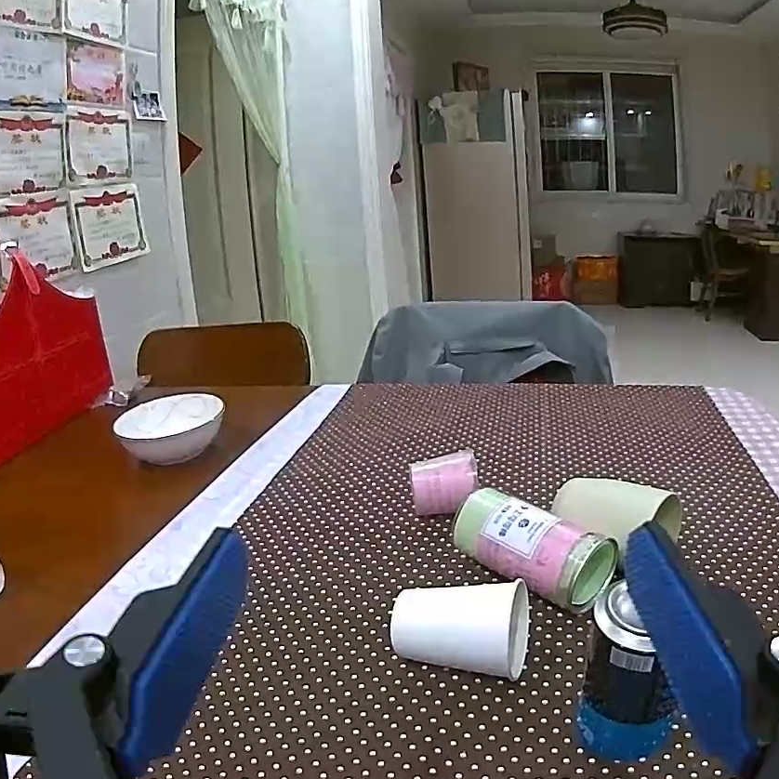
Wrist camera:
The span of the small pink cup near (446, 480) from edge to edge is 0.063 meters.
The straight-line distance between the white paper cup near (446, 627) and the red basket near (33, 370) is 0.841 meters.
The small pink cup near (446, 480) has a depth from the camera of 0.559 meters.
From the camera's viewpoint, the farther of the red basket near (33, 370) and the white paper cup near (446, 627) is the red basket.
